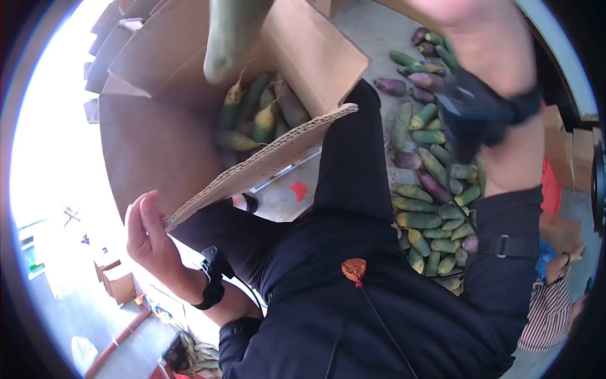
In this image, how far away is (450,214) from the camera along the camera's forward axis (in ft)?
2.051

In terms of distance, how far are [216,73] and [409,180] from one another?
0.769 metres

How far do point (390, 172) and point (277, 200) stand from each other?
471mm

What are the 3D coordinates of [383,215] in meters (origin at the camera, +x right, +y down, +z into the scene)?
(0.165, 0.060, 0.430)

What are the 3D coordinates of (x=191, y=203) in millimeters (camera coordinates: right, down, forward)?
(-119, 14, 164)

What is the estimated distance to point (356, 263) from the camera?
0.847ft

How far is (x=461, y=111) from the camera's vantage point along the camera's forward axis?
6.6 centimetres

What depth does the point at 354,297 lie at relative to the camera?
0.197 meters

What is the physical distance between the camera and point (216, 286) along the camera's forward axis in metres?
0.248

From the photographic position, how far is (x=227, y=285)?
27.9 cm

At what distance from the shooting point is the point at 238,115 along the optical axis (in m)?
0.544

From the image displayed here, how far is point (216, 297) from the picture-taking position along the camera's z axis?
9.42 inches

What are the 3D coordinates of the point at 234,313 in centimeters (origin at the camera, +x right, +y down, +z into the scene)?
(-13.3, 21.2, 26.3)

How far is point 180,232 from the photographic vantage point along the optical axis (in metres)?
0.341
